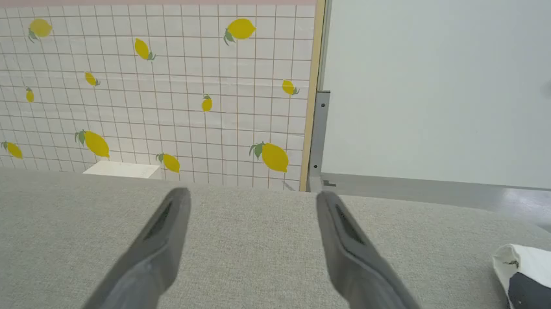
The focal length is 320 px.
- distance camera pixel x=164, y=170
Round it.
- Roughly 101 cm.
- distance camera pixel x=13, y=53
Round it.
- Roughly 90 cm.
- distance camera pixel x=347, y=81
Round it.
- Roughly 103 cm.
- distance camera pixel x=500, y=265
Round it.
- Roughly 30 cm.
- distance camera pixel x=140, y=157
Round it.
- Roughly 101 cm.
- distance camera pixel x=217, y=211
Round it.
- Roughly 39 cm.
